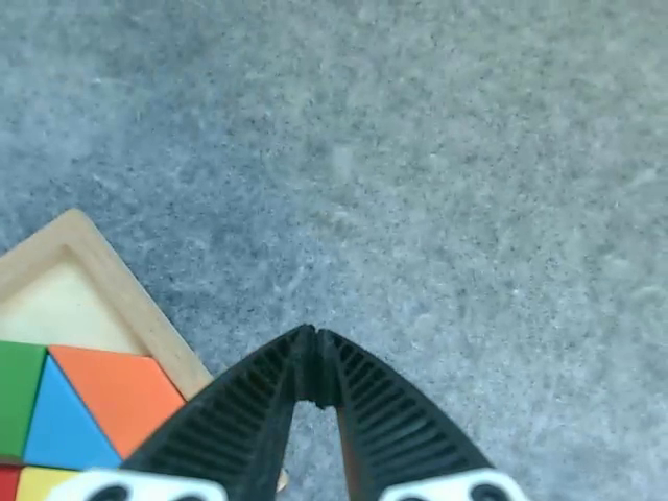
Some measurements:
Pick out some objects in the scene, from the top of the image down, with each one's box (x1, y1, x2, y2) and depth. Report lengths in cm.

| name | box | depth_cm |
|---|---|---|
| wooden puzzle tray | [0, 210, 212, 501] | 15.6 |
| green puzzle block | [0, 341, 46, 462] | 15.4 |
| orange puzzle block | [49, 345, 184, 458] | 15.5 |
| blue triangle block | [23, 356, 121, 470] | 15.1 |
| yellow puzzle block | [16, 467, 78, 501] | 14.7 |

